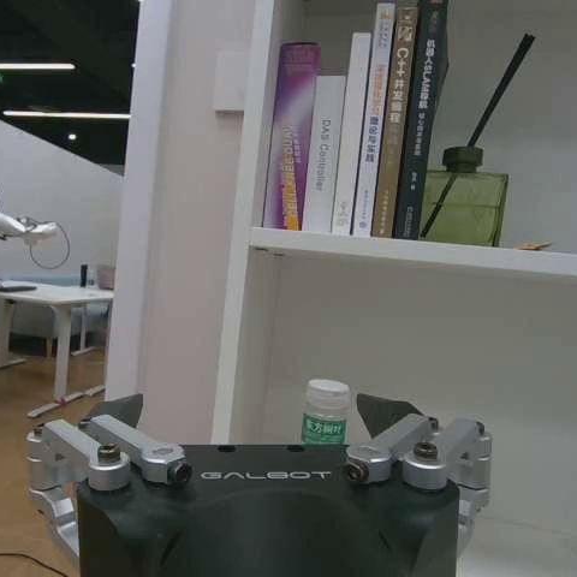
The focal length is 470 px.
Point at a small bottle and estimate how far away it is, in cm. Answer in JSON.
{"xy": [327, 397], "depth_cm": 43.3}
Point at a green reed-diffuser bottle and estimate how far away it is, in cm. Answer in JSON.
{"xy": [469, 215], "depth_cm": 51.3}
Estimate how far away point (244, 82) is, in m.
0.694
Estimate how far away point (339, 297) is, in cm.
67.0
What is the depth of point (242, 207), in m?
0.457
